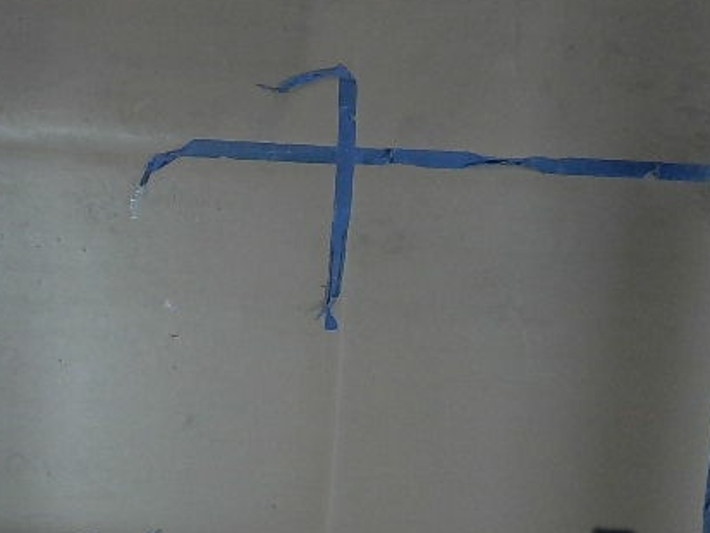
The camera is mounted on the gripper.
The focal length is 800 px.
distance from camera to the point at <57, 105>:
439 millimetres
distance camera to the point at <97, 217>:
450 millimetres
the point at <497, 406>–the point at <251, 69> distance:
246 millimetres
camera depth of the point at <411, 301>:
476 millimetres
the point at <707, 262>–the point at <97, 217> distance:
358 millimetres
